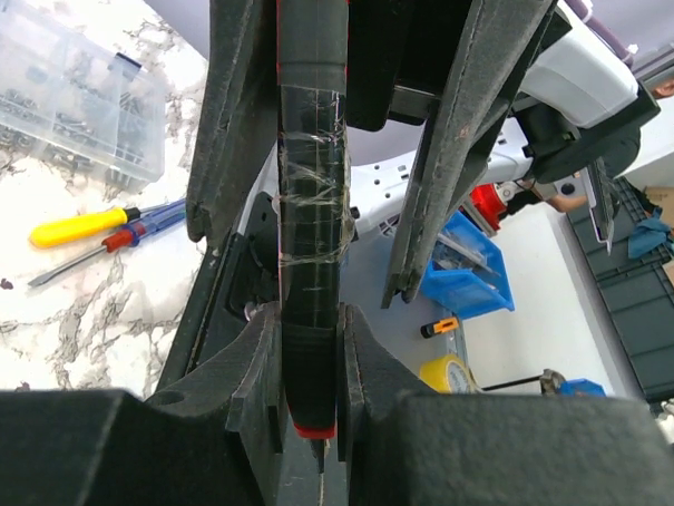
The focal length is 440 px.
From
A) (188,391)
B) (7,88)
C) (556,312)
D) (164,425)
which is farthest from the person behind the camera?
(556,312)

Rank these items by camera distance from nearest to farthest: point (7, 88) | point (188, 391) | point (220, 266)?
point (188, 391) < point (7, 88) < point (220, 266)

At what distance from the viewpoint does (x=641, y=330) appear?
2006 millimetres

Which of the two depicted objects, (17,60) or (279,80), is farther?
(17,60)

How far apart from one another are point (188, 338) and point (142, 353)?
0.054 metres

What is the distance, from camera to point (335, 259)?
0.377ft

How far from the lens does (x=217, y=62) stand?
0.347 feet

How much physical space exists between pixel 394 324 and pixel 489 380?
184.6 centimetres

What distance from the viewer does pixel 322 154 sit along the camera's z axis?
106 millimetres

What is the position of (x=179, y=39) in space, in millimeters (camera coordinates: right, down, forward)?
(-224, -303, 619)

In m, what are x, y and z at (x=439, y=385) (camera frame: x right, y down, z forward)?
(0.167, 0.216, 0.711)

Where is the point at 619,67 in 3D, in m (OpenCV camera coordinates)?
(0.222, -0.146, 0.344)

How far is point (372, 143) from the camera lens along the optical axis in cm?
78.4

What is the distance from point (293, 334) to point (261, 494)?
0.043m

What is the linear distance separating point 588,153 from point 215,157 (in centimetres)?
44.2

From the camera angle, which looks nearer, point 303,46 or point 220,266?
point 303,46

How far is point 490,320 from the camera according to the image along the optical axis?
2506 mm

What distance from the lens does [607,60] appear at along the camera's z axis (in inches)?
13.11

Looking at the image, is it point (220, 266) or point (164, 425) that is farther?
point (220, 266)

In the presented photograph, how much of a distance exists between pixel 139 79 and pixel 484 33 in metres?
0.454

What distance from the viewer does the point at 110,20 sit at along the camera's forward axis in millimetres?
526

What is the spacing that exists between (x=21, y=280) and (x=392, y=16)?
1.115ft

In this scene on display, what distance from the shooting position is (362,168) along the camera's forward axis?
1.517ft
